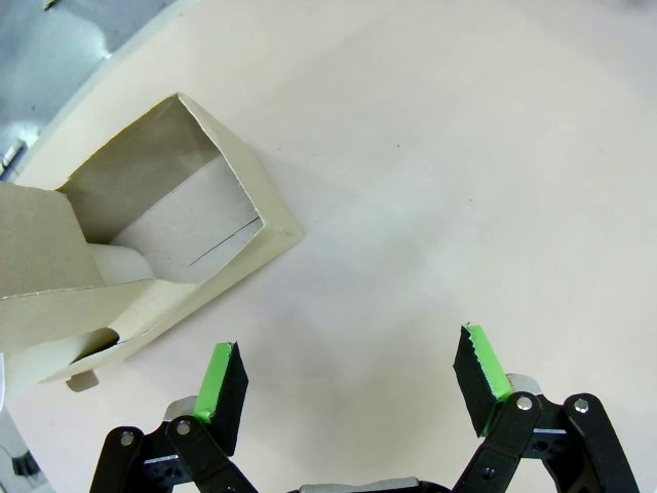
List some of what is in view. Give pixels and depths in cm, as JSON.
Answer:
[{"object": "carrier", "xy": [155, 236], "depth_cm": 26.4}]

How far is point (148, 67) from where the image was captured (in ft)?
0.91

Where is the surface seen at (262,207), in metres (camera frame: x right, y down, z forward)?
(-0.033, -0.022, 0.181)

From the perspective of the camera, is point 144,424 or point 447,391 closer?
point 447,391

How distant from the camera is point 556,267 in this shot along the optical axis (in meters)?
0.22

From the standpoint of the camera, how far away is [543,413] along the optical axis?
8.6 centimetres

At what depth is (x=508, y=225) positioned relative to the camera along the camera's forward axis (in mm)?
229

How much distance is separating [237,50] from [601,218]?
309mm

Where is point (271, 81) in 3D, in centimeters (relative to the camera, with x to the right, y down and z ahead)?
(-4.3, -12.9, 25.9)

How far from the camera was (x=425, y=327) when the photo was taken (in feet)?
0.77

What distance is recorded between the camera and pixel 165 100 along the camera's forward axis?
166mm

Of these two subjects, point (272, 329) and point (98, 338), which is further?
point (272, 329)

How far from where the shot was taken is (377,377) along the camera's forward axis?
235 mm

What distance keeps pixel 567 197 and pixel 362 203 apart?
14.8 centimetres

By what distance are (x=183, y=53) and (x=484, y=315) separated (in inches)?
12.39

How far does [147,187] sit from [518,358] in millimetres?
281

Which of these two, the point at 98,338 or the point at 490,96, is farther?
the point at 490,96

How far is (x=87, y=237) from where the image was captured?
23.6 centimetres
